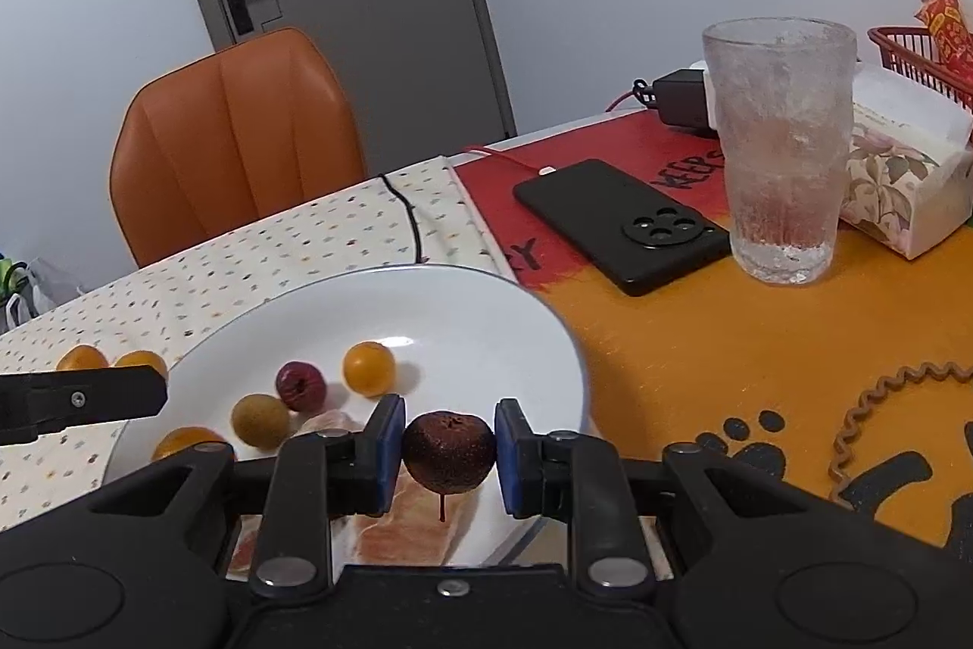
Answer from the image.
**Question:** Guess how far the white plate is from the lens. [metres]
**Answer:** 0.26 m

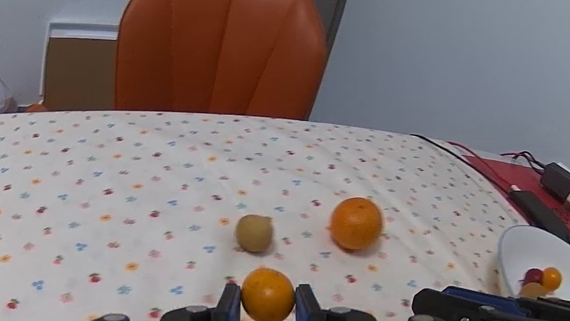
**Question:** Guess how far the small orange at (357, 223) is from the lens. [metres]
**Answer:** 0.28 m

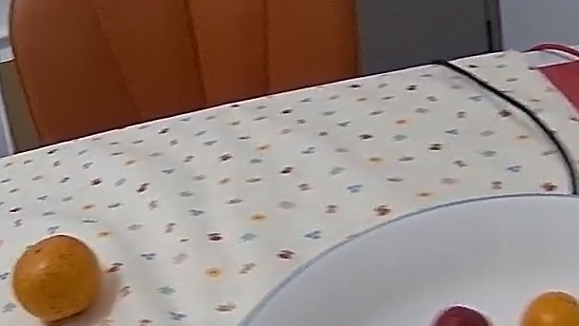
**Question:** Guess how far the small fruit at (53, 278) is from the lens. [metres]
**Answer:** 0.33 m

